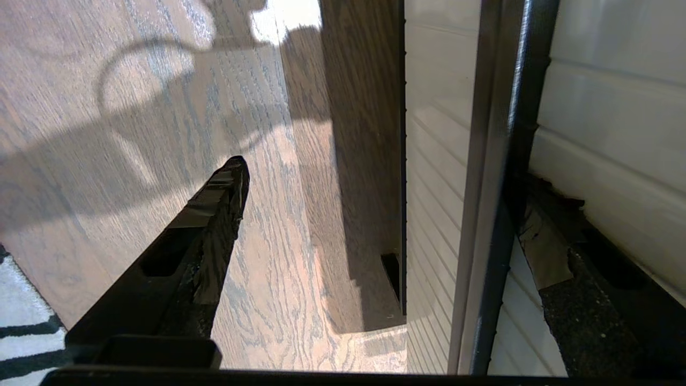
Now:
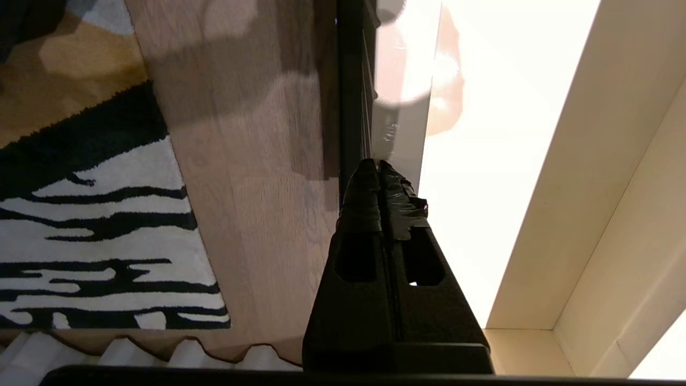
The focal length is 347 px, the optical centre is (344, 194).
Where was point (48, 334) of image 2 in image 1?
out of view
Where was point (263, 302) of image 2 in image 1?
out of view
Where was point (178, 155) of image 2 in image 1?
[33, 279]
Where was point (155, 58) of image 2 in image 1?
out of view
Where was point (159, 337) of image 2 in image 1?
out of view
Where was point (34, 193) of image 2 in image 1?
out of view
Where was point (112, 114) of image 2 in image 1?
out of view
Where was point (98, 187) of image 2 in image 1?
out of view
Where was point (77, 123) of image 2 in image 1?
out of view
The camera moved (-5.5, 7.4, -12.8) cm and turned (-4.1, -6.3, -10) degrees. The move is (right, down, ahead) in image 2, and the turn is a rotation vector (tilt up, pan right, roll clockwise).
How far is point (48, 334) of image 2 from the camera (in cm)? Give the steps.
In image 1: out of view, so can't triangulate
Depth by eye: about 83.1 cm
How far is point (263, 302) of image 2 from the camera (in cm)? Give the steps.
In image 1: out of view, so can't triangulate
Depth by eye: about 78.7 cm
